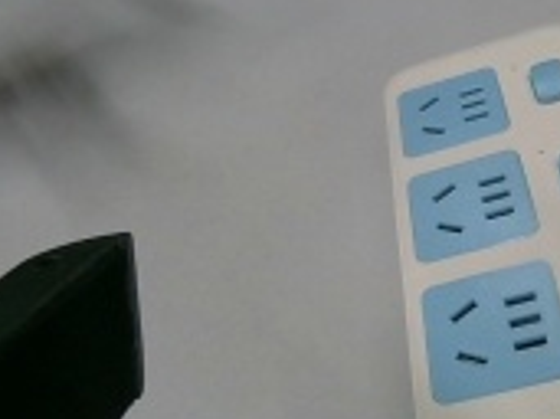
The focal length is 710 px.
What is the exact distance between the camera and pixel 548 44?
0.226m

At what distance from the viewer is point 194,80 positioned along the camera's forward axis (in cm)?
36.8

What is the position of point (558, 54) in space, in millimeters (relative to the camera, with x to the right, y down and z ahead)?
(91, -51, 221)

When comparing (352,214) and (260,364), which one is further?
(352,214)

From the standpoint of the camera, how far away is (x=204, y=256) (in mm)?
277

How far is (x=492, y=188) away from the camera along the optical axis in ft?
0.640

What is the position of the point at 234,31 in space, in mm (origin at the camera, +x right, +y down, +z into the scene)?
(-22, -94, 384)

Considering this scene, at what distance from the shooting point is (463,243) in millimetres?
187

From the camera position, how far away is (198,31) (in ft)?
1.317

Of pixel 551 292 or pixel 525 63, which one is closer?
pixel 551 292

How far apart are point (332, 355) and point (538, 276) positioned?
75 millimetres

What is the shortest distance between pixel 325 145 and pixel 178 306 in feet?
0.277

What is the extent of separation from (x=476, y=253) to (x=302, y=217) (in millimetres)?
94

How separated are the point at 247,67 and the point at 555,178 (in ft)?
0.656

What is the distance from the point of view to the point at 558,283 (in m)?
0.167

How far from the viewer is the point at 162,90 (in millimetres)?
375

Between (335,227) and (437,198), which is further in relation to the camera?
(335,227)

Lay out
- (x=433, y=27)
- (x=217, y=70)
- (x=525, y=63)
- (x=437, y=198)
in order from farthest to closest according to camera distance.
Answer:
(x=217, y=70), (x=433, y=27), (x=525, y=63), (x=437, y=198)

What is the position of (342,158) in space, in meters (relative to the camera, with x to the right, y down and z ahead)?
(0.025, -0.020, 0.280)

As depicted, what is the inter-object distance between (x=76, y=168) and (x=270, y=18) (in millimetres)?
123

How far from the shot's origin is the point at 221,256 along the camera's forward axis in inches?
10.75

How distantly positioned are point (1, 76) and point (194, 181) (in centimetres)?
21.4

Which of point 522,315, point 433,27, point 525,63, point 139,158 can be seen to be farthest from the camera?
point 139,158
